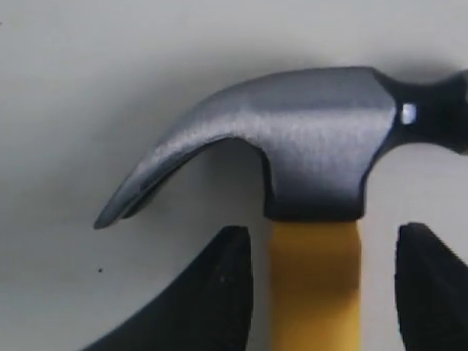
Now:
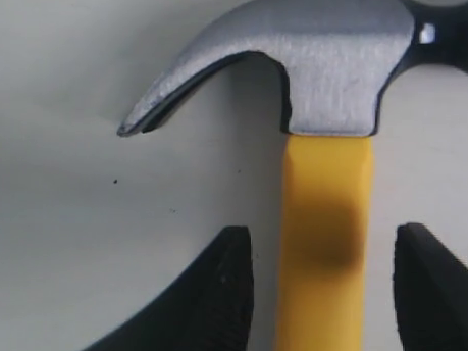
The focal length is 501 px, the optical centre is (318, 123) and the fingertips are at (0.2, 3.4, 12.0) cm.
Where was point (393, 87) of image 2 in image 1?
[377, 168]
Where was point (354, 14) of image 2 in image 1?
[334, 99]
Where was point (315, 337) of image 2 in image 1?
out of view
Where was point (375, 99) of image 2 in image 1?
[360, 182]
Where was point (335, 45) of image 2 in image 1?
[316, 130]
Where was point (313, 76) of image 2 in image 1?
[294, 160]
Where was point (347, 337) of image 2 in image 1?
out of view
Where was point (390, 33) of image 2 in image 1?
[371, 116]
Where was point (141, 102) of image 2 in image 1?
[117, 193]
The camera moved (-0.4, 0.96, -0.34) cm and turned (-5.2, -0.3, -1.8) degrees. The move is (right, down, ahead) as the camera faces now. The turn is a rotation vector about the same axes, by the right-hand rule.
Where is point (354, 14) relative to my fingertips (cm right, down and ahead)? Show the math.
In image 1: (334, 99)
Lens distortion: small
With the camera's turn undone = (334, 99) rotated by (5.2, 0.3, 1.8) degrees = (338, 54)
Shift in y = 54 - 14 = 40 px
Pixels from centre = 54 - 123 = -69 px
Depth = (focal length · move down - pixels from centre · move ahead) / shift = (501 · 0.96 - (-69) · (-0.34)) / 40 = (480.96 - 23.46) / 40 = 457.5 / 40 = 11.4 cm
Right of the camera = (x - centre x) · depth / focal length = (354 - 318) · 11.4 / 501 = 0.8 cm
Down from the camera = (y - centre y) · depth / focal length = (14 - 123) · 11.4 / 501 = -2.5 cm
Offset = (right, down, depth) - fingertips = (0.8, -2.5, 11.4) - (0.2, 3.4, 12.0) = (0.6, -5.9, -0.6) cm
Would the fingertips close on that exact spot? no
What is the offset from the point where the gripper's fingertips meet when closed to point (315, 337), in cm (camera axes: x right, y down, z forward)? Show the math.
In image 1: out of view, so can't triangulate
Estimated depth ≈ 12.8 cm
Right of the camera = (x - centre x) · depth / focal length = (315 - 318) · 12.8 / 501 = -0.1 cm
Down from the camera = (y - centre y) · depth / focal length = (337 - 123) · 12.8 / 501 = 5.5 cm
Offset = (right, down, depth) - fingertips = (-0.1, 5.5, 12.8) - (0.2, 3.4, 12.0) = (-0.3, 2.1, 0.8) cm
Would the fingertips close on that exact spot? no
